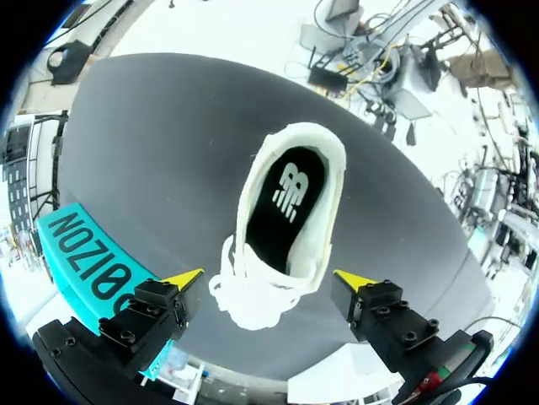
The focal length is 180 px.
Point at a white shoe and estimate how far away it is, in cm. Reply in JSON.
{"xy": [292, 189], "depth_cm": 18.9}
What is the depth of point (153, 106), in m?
0.203
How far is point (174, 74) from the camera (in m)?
0.189
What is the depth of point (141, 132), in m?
0.214
